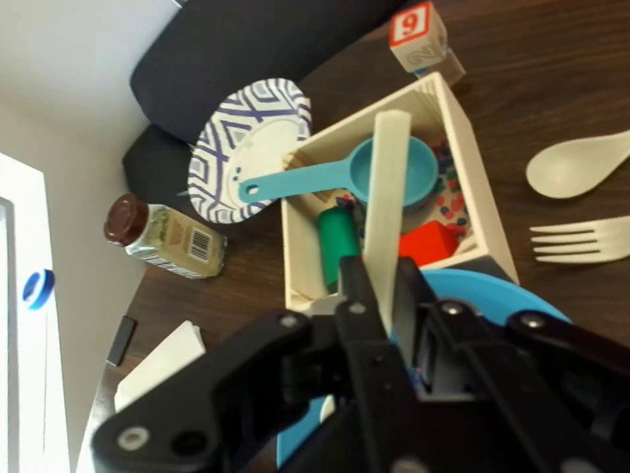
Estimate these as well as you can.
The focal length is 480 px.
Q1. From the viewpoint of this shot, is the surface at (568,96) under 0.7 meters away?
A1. Yes.

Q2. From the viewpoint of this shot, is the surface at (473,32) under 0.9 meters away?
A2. Yes.

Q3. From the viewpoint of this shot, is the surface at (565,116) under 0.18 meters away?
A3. No.

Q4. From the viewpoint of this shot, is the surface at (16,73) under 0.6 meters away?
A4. No.

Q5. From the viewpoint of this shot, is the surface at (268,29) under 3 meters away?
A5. Yes.

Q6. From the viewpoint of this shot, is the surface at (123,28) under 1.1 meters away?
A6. No.

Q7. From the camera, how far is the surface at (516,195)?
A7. 0.319 meters.

